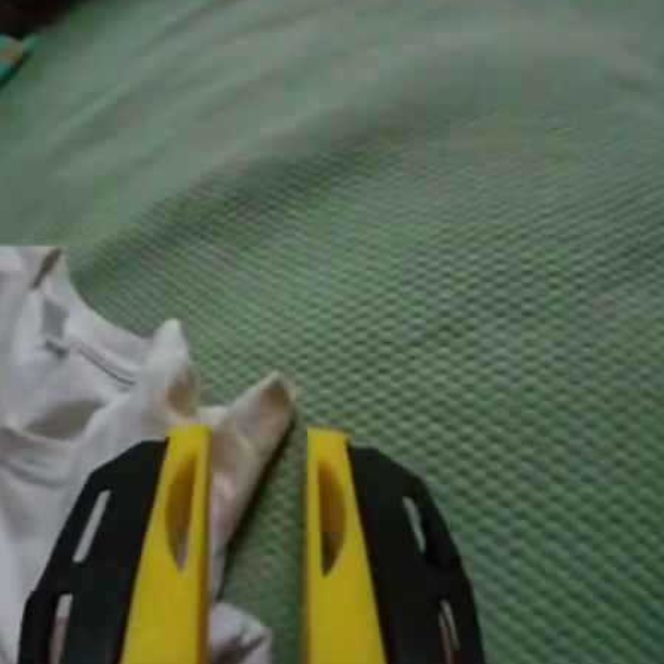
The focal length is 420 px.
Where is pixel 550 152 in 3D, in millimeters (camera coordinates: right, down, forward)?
(150, -129, 264)

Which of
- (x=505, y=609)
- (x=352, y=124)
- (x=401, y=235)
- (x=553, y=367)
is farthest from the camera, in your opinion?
(x=352, y=124)

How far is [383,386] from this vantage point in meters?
0.215

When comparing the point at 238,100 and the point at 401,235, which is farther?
the point at 238,100

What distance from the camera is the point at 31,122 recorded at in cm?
57.2

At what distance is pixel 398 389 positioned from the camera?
21.2 cm

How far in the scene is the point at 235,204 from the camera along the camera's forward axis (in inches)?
12.01

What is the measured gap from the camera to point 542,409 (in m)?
0.191

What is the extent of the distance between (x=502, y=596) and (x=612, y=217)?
224mm

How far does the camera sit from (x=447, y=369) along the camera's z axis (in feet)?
0.693

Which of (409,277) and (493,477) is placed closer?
(493,477)

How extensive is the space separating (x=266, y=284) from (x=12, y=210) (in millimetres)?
421

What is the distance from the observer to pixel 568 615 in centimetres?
14.4

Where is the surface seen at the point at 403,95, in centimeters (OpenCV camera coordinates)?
(6.1, -19.3, 32.2)

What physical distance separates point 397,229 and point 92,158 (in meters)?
0.364

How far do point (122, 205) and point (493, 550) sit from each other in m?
0.384

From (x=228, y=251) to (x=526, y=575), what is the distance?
26.2cm

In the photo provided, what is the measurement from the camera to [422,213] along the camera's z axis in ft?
0.855

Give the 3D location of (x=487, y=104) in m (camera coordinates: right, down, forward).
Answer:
(0.122, -0.179, 0.299)

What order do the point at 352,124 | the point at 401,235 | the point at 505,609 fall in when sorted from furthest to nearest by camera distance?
the point at 352,124 → the point at 401,235 → the point at 505,609

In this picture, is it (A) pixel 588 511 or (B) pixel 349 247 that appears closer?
(A) pixel 588 511

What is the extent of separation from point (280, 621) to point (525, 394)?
167mm

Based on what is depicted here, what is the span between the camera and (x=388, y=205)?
0.884 feet
